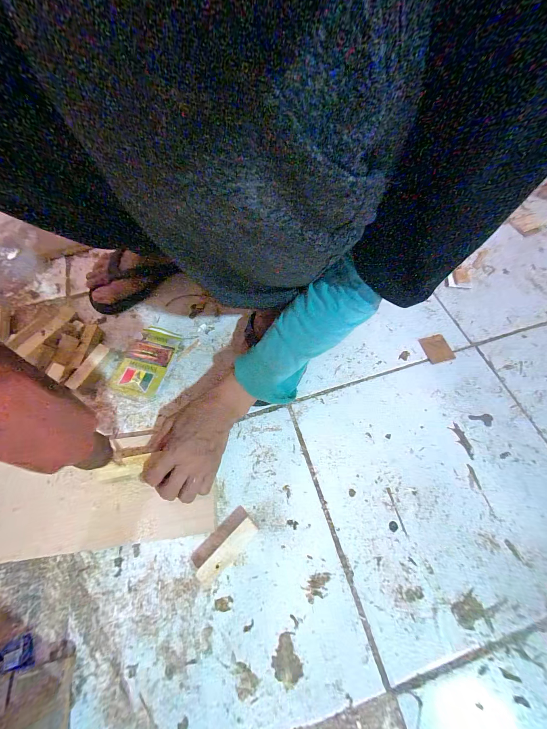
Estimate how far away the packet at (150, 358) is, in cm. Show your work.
Opposite edges: (160, 329), (126, 396)
Physical size: about 11.5 cm
Apparent size = sqrt((160 - 126)^2 + (396 - 329)^2) = 75 px
Focal length: about 290 px
Distance from the camera = focal length * physical size / apparent size = 290 * 11.5 / 75 = 44.5 cm
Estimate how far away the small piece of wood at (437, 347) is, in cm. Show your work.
Opposite edges: (430, 336), (444, 362)
Physical size: about 4.5 cm
Apparent size = sqrt((444 - 430)^2 + (362 - 336)^2) = 30 px
Distance from the camera = focal length * physical size / apparent size = 290 * 4.5 / 30 = 43.5 cm
